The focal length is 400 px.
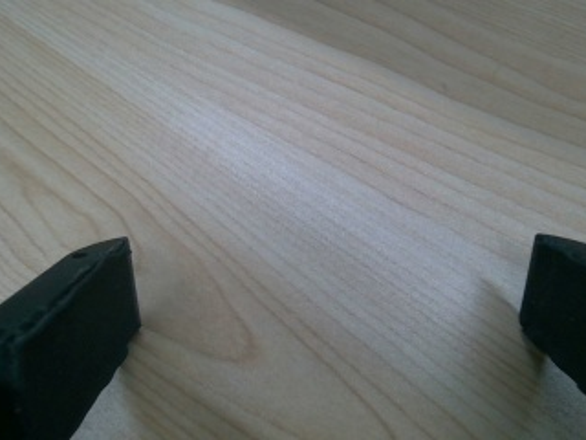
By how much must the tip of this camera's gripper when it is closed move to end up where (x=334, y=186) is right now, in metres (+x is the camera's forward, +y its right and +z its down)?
(0.002, 0.003, -0.018)

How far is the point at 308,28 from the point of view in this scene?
5.68 inches

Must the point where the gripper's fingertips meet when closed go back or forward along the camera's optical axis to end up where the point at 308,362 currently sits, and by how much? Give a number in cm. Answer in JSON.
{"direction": "back", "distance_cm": 1.9}

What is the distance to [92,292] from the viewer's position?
0.225 ft

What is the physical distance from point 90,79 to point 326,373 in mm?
119

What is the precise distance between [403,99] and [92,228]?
0.102 m

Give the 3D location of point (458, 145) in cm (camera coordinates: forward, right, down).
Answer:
(12.1, 5.1, -2.3)

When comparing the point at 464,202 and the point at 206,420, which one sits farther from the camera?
the point at 464,202

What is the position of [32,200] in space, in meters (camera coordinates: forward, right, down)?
(0.112, -0.074, -0.005)

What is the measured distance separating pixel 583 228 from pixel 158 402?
0.389ft

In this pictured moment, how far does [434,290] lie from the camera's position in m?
0.101

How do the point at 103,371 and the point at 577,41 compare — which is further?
the point at 577,41

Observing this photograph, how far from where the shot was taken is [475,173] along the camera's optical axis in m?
0.117

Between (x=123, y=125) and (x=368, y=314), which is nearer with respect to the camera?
(x=368, y=314)

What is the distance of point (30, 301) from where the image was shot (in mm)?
61

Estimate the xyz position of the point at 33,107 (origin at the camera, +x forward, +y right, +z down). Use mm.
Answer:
(127, -84, -36)

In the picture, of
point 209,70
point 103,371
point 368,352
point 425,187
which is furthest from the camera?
point 209,70

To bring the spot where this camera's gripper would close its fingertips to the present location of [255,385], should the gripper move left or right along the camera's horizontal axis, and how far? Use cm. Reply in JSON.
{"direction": "left", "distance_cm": 1.8}

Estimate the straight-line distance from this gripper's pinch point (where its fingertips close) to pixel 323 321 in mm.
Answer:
22

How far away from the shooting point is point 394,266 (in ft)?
0.340

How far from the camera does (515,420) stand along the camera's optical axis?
8.8cm

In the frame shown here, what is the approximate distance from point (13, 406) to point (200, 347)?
0.147ft

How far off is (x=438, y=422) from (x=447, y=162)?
0.232 feet

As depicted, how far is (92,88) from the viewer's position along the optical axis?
13.1 cm

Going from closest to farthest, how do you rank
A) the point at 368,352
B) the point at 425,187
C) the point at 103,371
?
the point at 103,371 < the point at 368,352 < the point at 425,187

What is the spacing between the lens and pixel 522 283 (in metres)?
0.102

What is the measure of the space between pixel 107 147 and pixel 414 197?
0.304 ft
